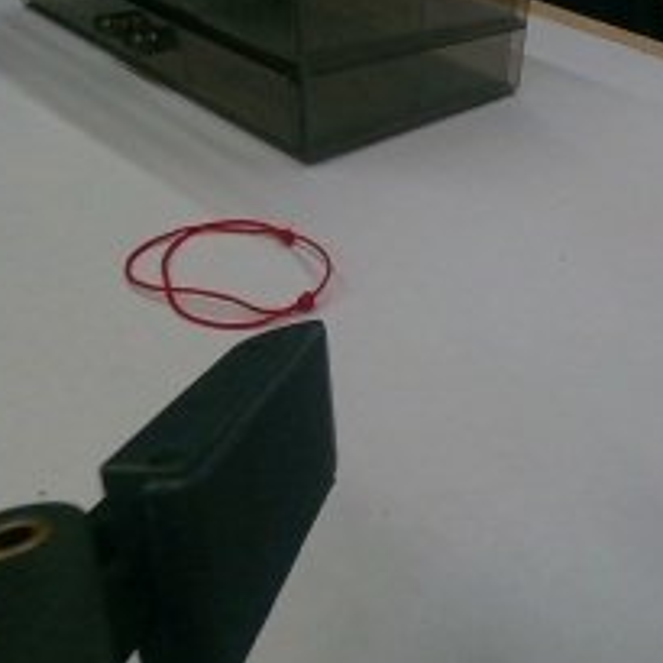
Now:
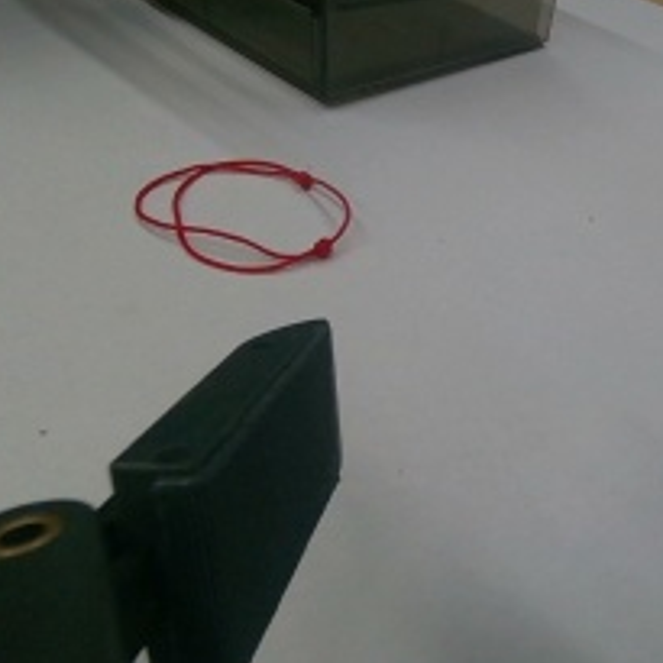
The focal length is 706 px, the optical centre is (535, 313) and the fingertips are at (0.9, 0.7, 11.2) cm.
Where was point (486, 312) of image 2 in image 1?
[464, 354]
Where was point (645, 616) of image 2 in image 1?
[626, 639]
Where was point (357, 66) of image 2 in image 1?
[335, 124]
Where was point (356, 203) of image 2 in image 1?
[337, 256]
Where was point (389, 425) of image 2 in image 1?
[372, 468]
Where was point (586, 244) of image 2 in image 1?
[561, 283]
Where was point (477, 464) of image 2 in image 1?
[458, 500]
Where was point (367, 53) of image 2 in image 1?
[344, 111]
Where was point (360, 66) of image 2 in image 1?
[338, 124]
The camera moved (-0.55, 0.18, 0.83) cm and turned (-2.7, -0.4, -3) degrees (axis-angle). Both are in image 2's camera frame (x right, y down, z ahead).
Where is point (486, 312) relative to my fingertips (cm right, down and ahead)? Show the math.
In image 1: (464, 354)
Lens distortion: small
With the camera's turn undone = (464, 354) rotated by (2.7, 0.4, 3) degrees = (468, 317)
Shift in x = 468 - 486 = -18 px
Pixels from centre = 468 - 535 = -67 px
Depth = (focal length * move right - pixels from centre * move ahead) / shift = (706 * (-0.55) - (-67) * 0.83) / (-18) = (-388.3 - (-55.61)) / (-18) = -332.69 / (-18) = 18.5 cm
Right of the camera = (x - centre x) * depth / focal length = (486 - 535) * 18.5 / 706 = -1.3 cm
Down from the camera = (y - centre y) * depth / focal length = (312 - 313) * 18.5 / 706 = 0.0 cm
Offset = (right, down, depth) - fingertips = (-1.3, 0.0, 18.5) - (0.9, 0.7, 11.2) = (-2.2, -0.7, 7.3) cm
Between the fingers? no
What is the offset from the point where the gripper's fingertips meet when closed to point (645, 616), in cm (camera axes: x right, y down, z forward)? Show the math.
In image 1: (626, 639)
Lens distortion: small
With the camera's turn undone = (626, 639) rotated by (2.7, 0.4, 3) degrees = (613, 604)
Shift in x = 613 - 645 = -32 px
Pixels from centre = 613 - 535 = 78 px
Depth = (focal length * move right - pixels from centre * move ahead) / shift = (706 * (-0.55) - 78 * 0.83) / (-32) = (-388.3 - 64.74) / (-32) = -453.04 / (-32) = 14.2 cm
Right of the camera = (x - centre x) * depth / focal length = (645 - 535) * 14.2 / 706 = 2.2 cm
Down from the camera = (y - centre y) * depth / focal length = (616 - 313) * 14.2 / 706 = 6.1 cm
Offset = (right, down, depth) - fingertips = (2.2, 6.1, 14.2) - (0.9, 0.7, 11.2) = (1.3, 5.4, 3.0) cm
Between the fingers? no
